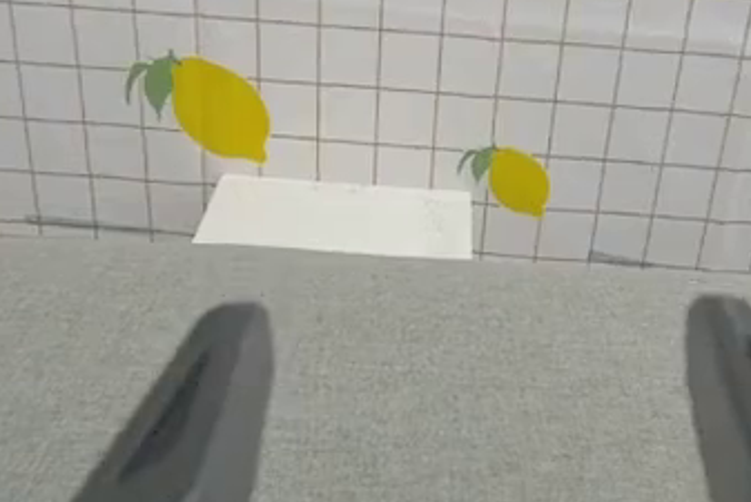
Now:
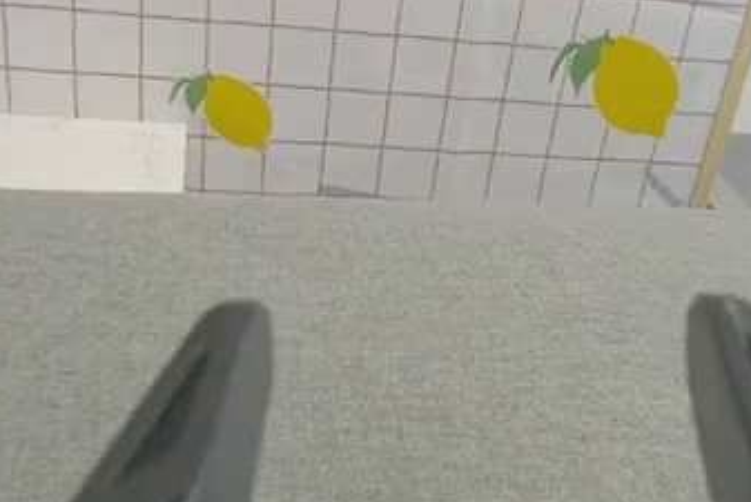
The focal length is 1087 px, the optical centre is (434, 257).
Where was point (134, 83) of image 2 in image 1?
[427, 154]
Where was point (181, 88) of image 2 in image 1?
[469, 158]
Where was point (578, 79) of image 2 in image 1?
out of view
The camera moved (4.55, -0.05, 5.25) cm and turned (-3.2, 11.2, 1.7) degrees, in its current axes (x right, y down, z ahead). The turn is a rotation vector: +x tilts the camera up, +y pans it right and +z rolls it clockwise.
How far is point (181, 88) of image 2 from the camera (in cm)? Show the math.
In image 1: (469, 158)
Lens distortion: small
With the camera's turn undone = (469, 158) rotated by (3.2, -11.2, -1.7) degrees = (250, 97)
Parallax in x = 250 - 181 = 69 px
Pixels from centre = 250 - 434 = -184 px
Depth = (focal length · move right - pixels from centre · move ahead) / parallax = (1087 · 4.55 - (-184) · 5.25) / 69 = (4945.85 - (-966)) / 69 = 5911.85 / 69 = 85.7 cm
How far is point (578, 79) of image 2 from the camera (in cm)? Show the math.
In image 1: out of view, so can't triangulate
Depth by eye ≈ 92.5 cm
